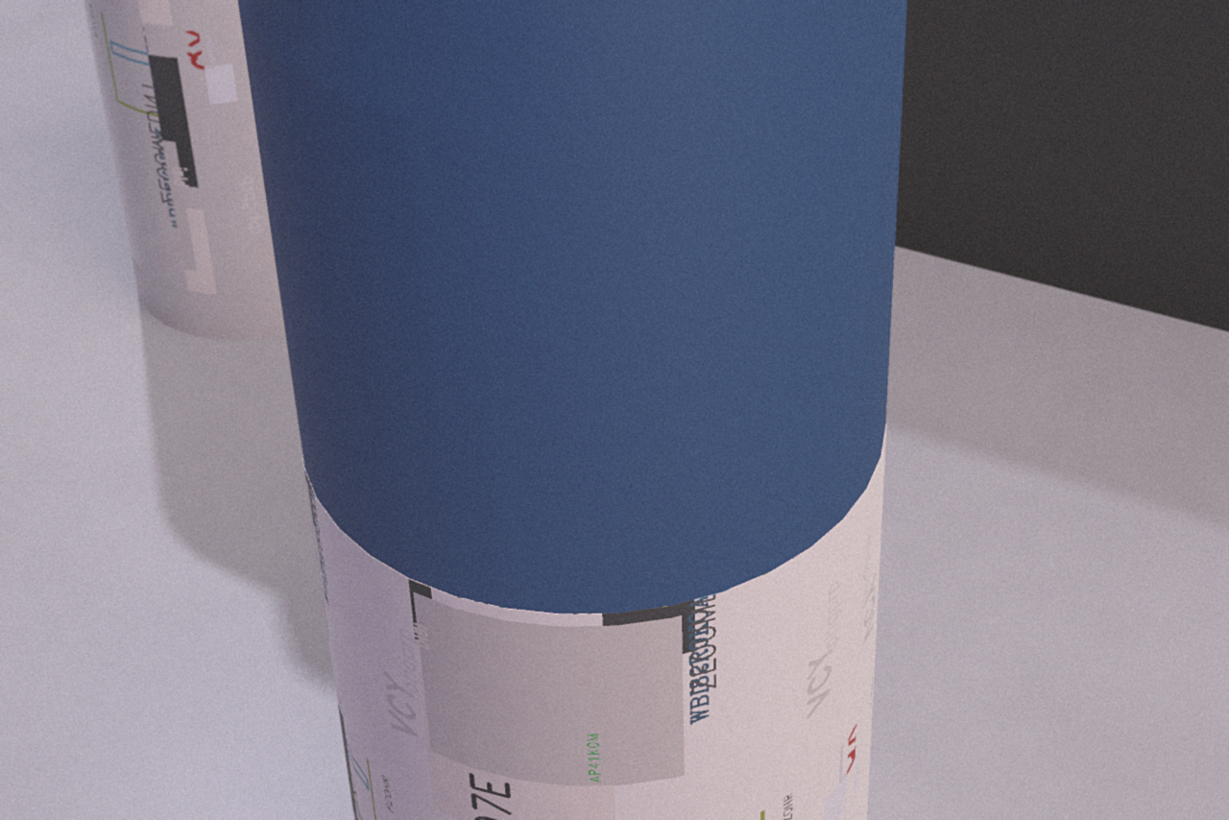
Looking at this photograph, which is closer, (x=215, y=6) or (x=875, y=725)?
(x=875, y=725)

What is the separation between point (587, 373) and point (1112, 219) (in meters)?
0.35

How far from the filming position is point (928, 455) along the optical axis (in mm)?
599

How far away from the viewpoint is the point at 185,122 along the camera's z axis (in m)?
0.60

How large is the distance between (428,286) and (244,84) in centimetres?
30.9

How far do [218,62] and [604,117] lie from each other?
326mm

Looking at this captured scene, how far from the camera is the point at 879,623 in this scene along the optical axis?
553 mm

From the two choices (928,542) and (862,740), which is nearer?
(862,740)

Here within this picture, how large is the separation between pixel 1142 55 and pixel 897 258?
0.10 metres

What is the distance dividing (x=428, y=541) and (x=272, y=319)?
1.047 feet

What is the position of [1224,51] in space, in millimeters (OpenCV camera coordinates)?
(148, -87, 589)

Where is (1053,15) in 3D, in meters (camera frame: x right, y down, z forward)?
(0.109, -0.098, 0.605)

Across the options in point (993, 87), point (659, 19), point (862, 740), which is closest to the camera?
point (659, 19)

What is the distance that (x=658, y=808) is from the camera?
14.13 inches

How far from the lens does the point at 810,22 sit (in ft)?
0.96

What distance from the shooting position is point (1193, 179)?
24.14 inches

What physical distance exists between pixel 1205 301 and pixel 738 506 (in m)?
0.34

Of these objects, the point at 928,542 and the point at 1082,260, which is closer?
the point at 928,542

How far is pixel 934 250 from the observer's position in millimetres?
664

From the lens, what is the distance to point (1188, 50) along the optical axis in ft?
1.95

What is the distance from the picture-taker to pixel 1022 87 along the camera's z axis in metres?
0.62

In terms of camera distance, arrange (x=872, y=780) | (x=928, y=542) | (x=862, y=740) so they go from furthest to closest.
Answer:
(x=928, y=542)
(x=872, y=780)
(x=862, y=740)

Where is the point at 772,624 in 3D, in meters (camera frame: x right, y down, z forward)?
(0.022, 0.030, 0.345)
